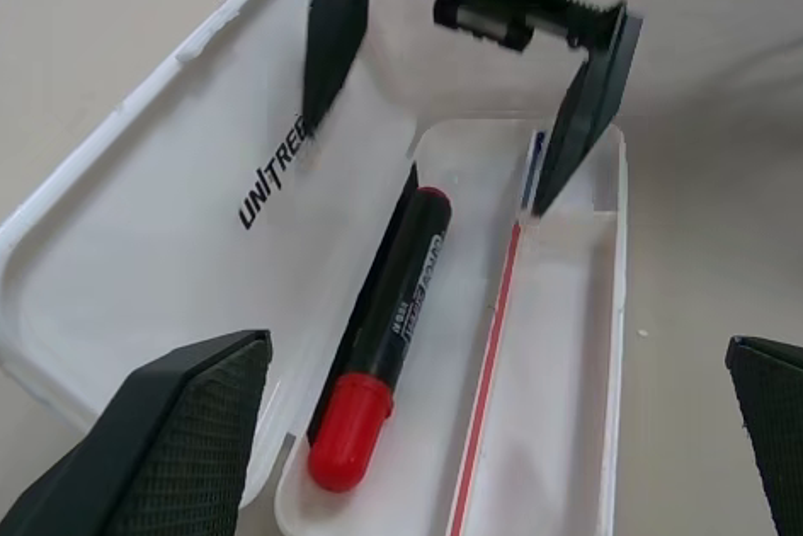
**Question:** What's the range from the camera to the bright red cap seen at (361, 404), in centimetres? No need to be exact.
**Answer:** 20cm

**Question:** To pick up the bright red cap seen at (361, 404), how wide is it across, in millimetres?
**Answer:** 16mm

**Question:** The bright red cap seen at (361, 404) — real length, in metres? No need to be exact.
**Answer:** 0.03m

